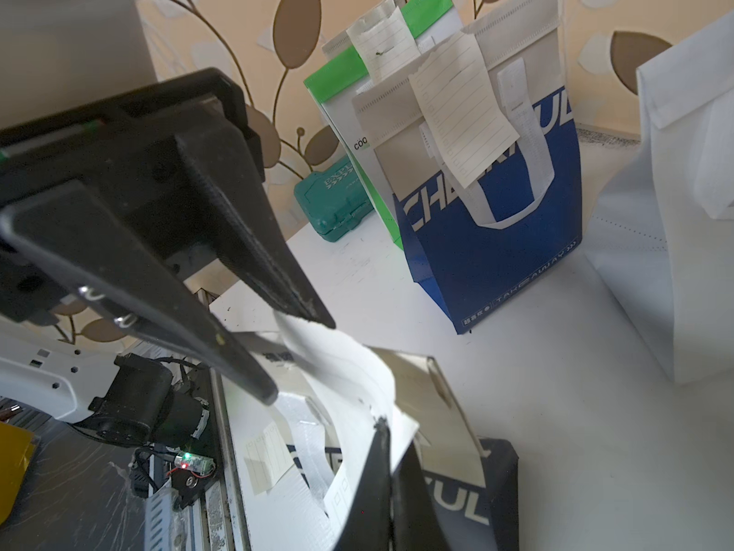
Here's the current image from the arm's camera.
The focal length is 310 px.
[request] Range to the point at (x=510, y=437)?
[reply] 11.6 inches.
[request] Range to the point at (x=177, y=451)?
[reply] 17.5 inches.
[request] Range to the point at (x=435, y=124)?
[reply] 9.9 inches.
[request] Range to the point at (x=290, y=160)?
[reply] 26.6 inches.
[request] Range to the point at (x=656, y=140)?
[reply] 6.8 inches.
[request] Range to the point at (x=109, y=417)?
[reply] 15.2 inches.
